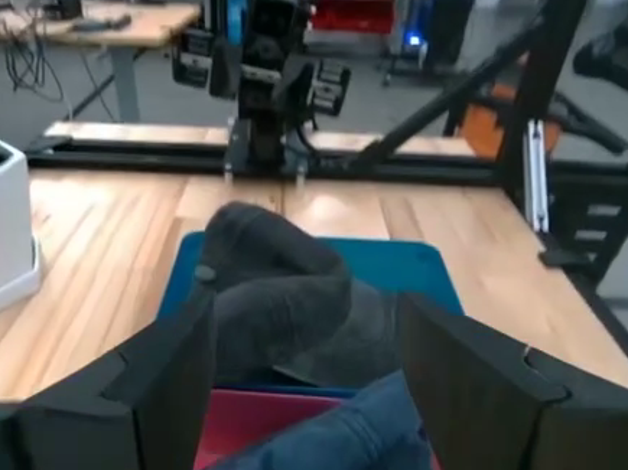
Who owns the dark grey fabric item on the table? The photo does not show who owns the dark grey fabric item, so this cannot be determined.
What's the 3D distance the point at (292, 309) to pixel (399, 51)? ~4230 millimetres
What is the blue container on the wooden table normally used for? It is normally used for holding or sorting items.
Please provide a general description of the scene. The scene shows a light wooden table on which a blue container holds dark grey fabric, with a reddish-pink container and dark blue fabric nearer the camera. Black gripper fingers appear in the foreground, and part of a white object is visible at the left edge. Black framework and mechanical equipment stand at the far side of the table, with another table and assorted equipment in the blurred background.
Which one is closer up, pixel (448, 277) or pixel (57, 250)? Pixel (448, 277) is the nearer one.
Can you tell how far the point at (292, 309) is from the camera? The point at (292, 309) sits about 338 millimetres away.
